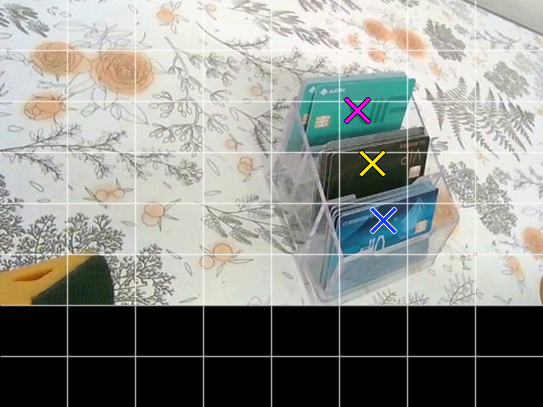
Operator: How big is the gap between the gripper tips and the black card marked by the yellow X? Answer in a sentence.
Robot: It measures 19.9cm.
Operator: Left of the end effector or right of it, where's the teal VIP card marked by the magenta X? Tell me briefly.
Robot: Right!
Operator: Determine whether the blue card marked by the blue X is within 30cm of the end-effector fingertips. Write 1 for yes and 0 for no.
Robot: 1
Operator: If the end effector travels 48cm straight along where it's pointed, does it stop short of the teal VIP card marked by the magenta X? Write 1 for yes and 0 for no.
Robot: 0
